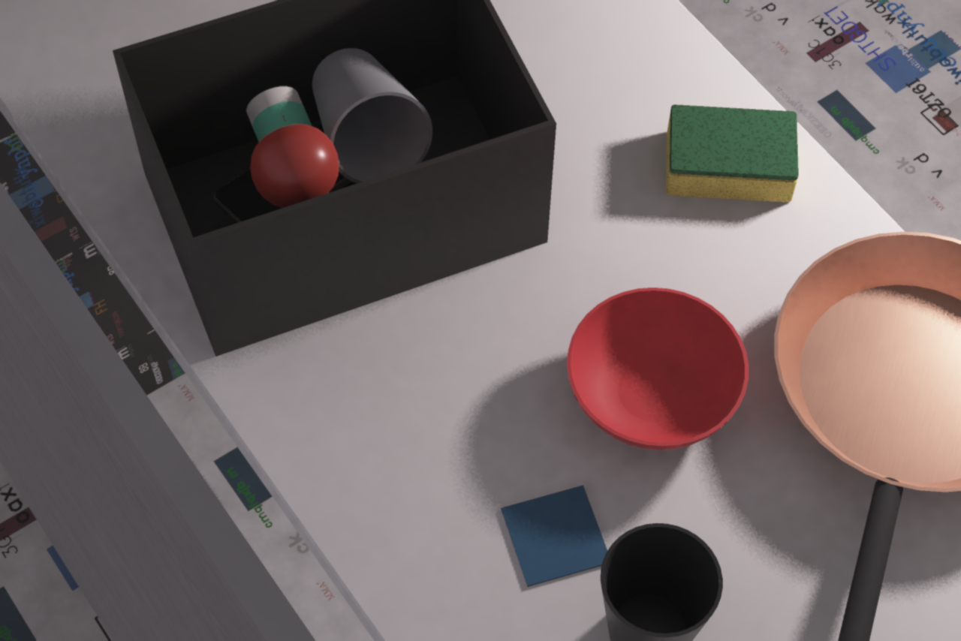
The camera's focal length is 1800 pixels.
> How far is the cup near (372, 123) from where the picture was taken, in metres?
1.52 metres
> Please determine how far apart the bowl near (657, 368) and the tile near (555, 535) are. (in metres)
0.17 metres
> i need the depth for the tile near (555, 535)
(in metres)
1.41 metres
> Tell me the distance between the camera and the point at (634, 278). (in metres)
1.53 metres
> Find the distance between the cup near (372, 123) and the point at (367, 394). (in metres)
0.23 metres
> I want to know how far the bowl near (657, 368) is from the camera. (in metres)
1.48 metres
